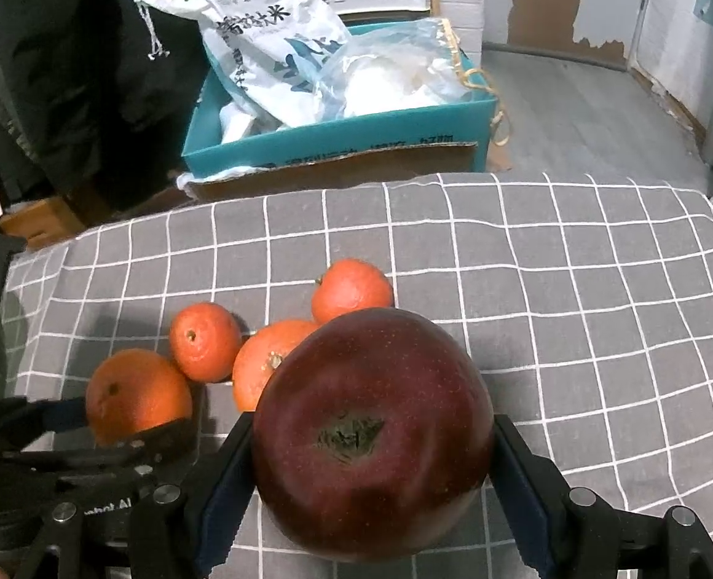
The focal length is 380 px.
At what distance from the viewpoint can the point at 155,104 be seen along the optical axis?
0.478 m

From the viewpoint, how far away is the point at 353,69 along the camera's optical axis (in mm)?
390

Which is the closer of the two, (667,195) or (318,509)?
(318,509)

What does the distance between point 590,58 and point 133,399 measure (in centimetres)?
181.7

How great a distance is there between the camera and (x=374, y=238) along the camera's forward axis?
9.45 inches

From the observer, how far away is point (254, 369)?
16.8cm

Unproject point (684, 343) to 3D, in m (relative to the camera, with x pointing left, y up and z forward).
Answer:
(-0.215, -0.030, 0.178)

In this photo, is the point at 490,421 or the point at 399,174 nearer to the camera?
the point at 490,421

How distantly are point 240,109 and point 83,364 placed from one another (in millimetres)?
377

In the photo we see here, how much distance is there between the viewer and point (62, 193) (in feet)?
1.511

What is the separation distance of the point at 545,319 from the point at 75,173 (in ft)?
2.091

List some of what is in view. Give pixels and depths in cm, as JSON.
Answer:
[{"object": "white bag", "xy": [262, 30], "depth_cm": 36.5}, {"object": "dark red apple", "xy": [372, 440], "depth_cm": 7.4}, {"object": "teal box", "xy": [342, 137], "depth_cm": 37.8}]

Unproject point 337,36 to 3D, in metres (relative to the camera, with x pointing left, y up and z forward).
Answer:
(0.031, 0.361, 0.453)

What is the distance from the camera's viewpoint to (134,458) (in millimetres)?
131

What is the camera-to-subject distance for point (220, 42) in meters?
0.361

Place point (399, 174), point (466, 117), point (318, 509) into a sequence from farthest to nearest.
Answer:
point (399, 174)
point (466, 117)
point (318, 509)

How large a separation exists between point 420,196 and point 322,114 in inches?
9.42

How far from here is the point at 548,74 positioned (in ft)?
3.651
